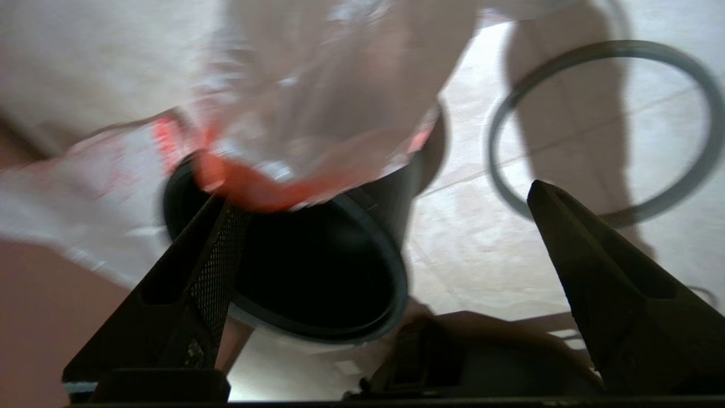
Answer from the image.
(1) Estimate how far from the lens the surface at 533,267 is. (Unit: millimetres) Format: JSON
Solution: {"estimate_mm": 607}
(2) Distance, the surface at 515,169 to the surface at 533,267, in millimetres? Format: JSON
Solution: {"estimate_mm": 199}
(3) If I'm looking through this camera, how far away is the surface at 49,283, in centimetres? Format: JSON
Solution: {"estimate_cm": 74.7}
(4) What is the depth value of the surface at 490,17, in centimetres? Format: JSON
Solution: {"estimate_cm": 39.6}
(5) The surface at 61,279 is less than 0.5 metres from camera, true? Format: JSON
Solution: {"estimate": false}
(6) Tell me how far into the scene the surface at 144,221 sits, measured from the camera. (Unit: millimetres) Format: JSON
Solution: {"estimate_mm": 651}
